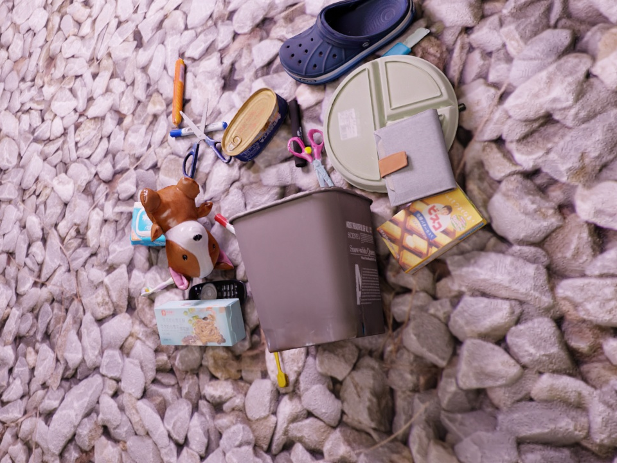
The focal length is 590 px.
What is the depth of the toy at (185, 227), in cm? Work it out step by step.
Opposite edges: (150, 188), (183, 289)
Actual span ≈ 19.8 cm
Span in the image = √((183 - 150)² + (289 - 188)²) = 106 px
Distance = focal length · actual span / span in the image = 590 · 19.8 / 106 = 110.2 cm
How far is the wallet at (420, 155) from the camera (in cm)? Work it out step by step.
Opposite edges: (402, 119), (426, 197)
Actual span ≈ 12.5 cm
Span in the image = √((426 - 402)² + (197 - 119)²) = 82 px
Distance = focal length · actual span / span in the image = 590 · 12.5 / 82 = 89.9 cm
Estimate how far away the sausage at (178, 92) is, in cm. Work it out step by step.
Opposite edges: (180, 58), (177, 127)
Actual span ≈ 14.9 cm
Span in the image = √((180 - 177)² + (127 - 58)²) = 69 px
Distance = focal length · actual span / span in the image = 590 · 14.9 / 69 = 127.4 cm
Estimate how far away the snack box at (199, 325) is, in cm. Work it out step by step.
Opposite edges: (156, 325), (243, 322)
Actual span ≈ 16.1 cm
Span in the image = √((243 - 156)² + (325 - 322)²) = 87 px
Distance = focal length · actual span / span in the image = 590 · 16.1 / 87 = 109.2 cm
